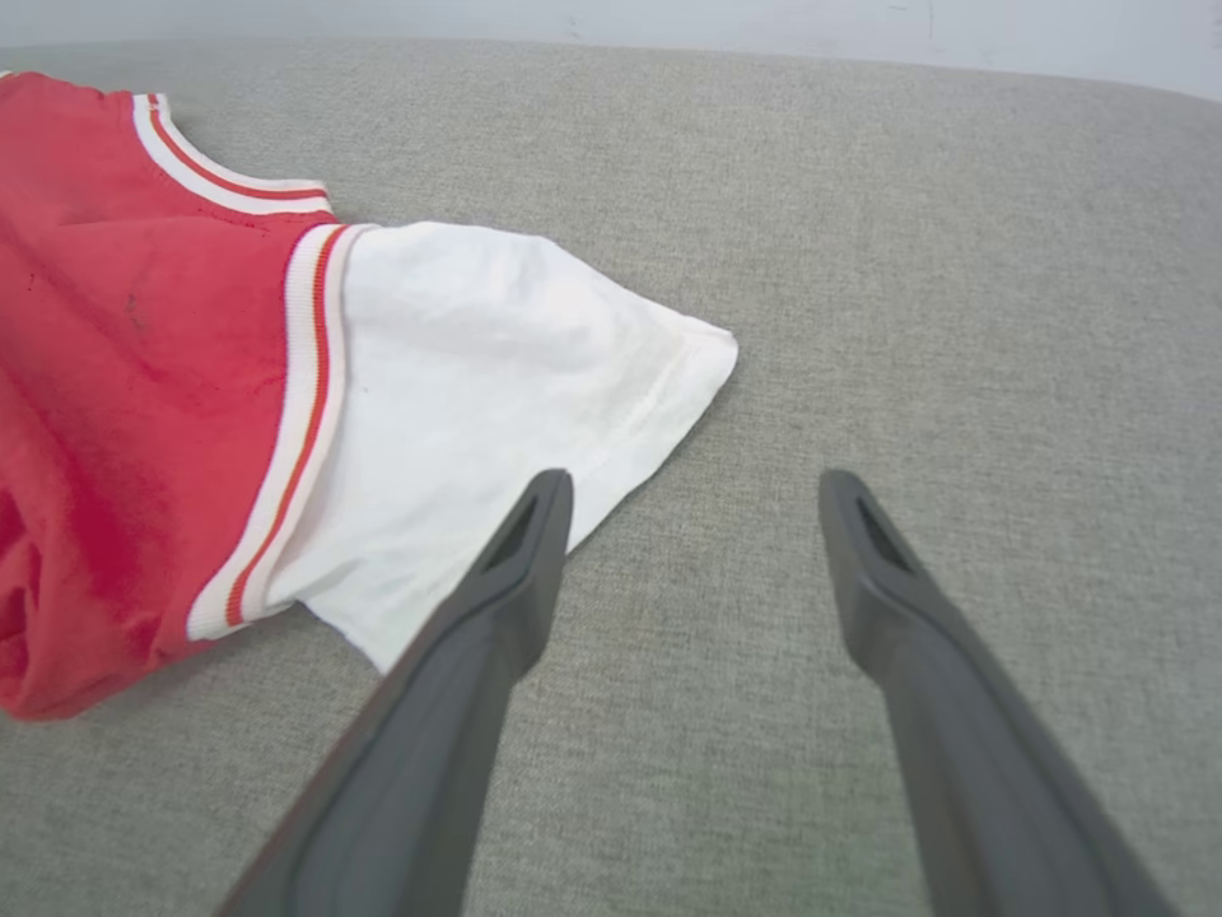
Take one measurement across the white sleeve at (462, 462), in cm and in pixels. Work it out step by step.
Physical size ~ 13.2 cm
Edge pixels: (366, 653), (569, 254)
Size in the image = sqrt((569 - 366)**2 + (653 - 254)**2) = 448 px
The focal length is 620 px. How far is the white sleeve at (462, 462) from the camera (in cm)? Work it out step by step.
Depth = focal length * physical size / size in the image = 620 * 13.2 / 448 = 18.3 cm
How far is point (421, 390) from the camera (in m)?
0.192
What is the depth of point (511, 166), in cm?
26.3
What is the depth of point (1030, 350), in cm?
21.1
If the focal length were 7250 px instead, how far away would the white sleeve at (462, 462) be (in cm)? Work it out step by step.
Depth = focal length * physical size / size in the image = 7250 * 13.2 / 448 = 213.6 cm
